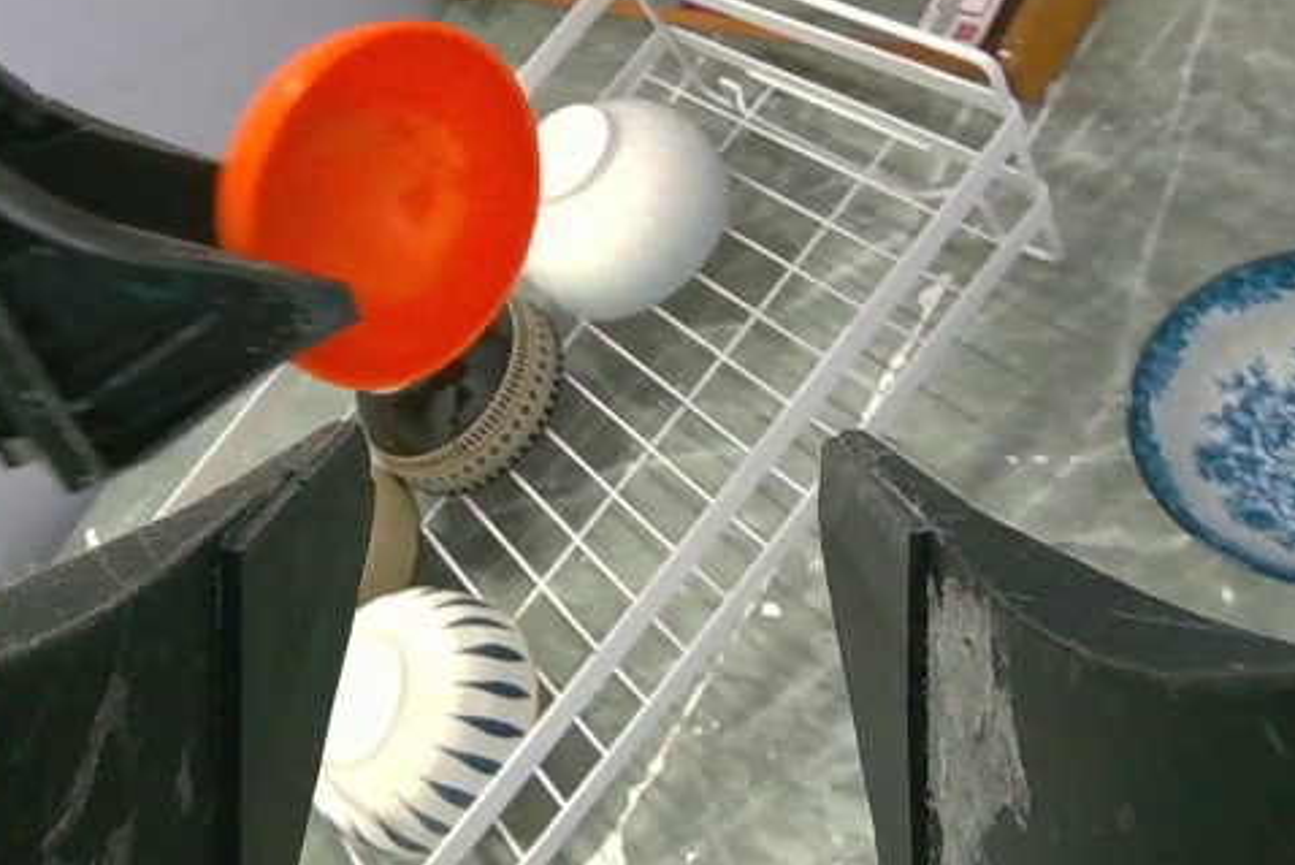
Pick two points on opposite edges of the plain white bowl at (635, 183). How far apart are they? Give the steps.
Real size ≈ 10.5 cm
Opposite edges: (619, 316), (640, 100)
Size in pixels = √((640 - 619)² + (316 - 100)²) = 217 px
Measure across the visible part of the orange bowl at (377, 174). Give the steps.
Real size ≈ 10.3 cm
Opposite edges: (301, 55), (479, 335)
Size in pixels = √((479 - 301)² + (335 - 55)²) = 332 px
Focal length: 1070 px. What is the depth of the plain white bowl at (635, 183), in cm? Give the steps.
Depth = focal length × real size / size in pixels = 1070 × 10.5 / 217 = 51.8 cm
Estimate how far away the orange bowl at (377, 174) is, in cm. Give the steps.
Depth = focal length × real size / size in pixels = 1070 × 10.3 / 332 = 33.2 cm
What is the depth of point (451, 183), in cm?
33.6
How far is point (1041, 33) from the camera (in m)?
0.50
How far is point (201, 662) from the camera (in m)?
0.09
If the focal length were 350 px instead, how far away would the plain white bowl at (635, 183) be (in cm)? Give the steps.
Depth = focal length × real size / size in pixels = 350 × 10.5 / 217 = 16.9 cm
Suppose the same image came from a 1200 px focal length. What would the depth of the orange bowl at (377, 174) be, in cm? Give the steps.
Depth = focal length × real size / size in pixels = 1200 × 10.3 / 332 = 37.2 cm
